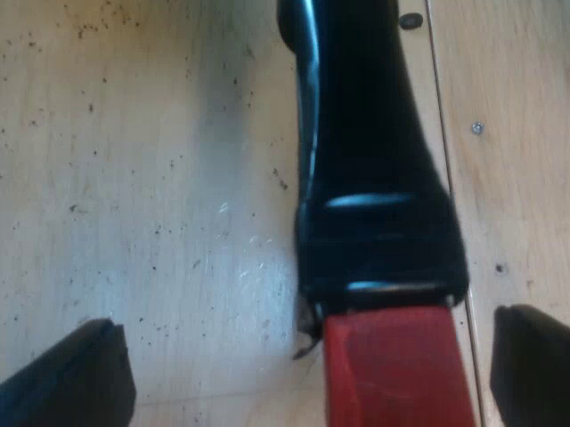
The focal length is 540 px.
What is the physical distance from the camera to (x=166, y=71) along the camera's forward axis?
278 millimetres

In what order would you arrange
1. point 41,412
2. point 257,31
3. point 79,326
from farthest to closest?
1. point 257,31
2. point 79,326
3. point 41,412

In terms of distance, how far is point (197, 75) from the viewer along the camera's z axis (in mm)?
277

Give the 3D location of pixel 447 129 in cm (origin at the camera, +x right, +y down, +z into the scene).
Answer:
(7.6, -4.8, 26.5)

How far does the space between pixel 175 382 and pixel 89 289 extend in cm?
5.9

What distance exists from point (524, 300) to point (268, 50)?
0.570 ft

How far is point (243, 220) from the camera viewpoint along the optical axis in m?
0.258

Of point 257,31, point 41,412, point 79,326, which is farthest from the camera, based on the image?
point 257,31

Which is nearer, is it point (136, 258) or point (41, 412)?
point (41, 412)

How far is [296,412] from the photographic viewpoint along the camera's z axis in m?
0.237

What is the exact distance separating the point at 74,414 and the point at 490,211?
21.1 cm

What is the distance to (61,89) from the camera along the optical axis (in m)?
0.277

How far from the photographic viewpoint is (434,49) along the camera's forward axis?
27.6 cm

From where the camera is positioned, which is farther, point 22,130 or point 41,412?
point 22,130

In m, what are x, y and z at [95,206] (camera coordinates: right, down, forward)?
(-0.095, -0.010, 0.262)

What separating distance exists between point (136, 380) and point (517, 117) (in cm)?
21.8

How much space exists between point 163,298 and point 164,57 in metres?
0.125

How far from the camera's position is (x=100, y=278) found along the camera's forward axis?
25.3 centimetres

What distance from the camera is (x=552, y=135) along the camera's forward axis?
263 mm

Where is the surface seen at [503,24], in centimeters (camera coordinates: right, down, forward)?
(10.8, -10.4, 27.8)

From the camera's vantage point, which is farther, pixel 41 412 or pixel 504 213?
pixel 504 213

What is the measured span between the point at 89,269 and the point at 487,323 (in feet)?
0.604

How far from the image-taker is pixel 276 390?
0.239m
